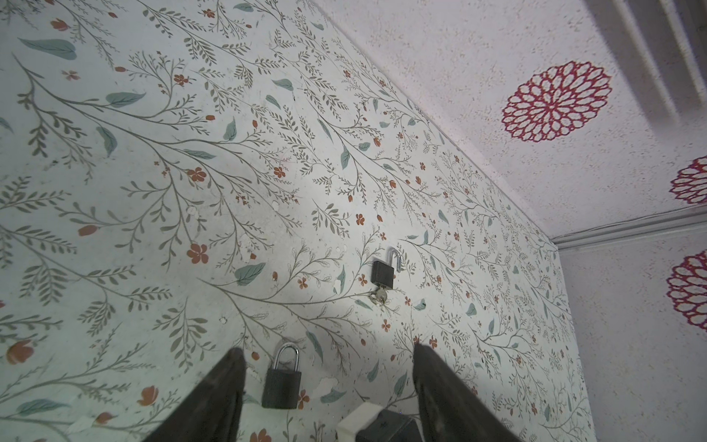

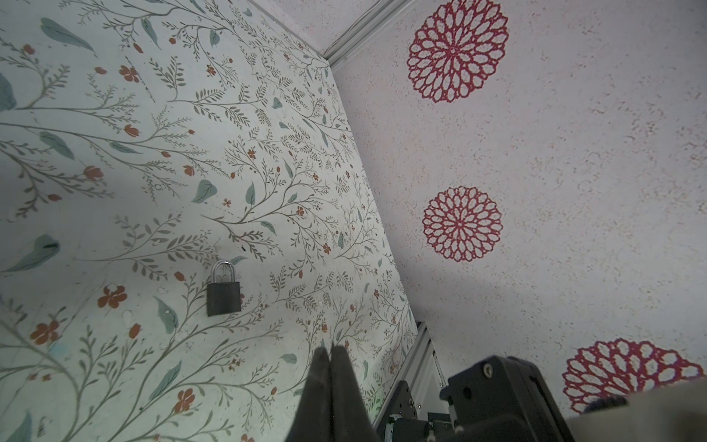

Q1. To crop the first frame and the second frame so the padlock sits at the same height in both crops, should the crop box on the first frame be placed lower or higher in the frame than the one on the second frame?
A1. Lower.

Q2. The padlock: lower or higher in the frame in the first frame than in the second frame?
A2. Lower.

